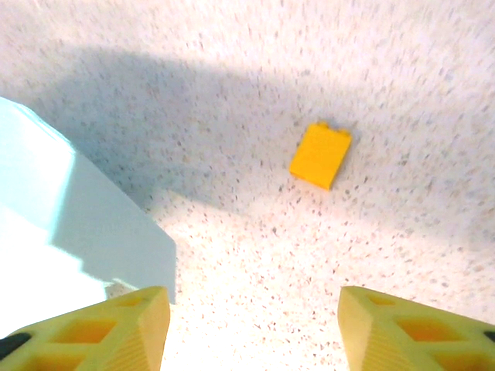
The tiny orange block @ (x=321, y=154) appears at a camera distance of 211 mm.
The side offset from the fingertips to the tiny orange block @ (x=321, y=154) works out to 49 mm to the right.
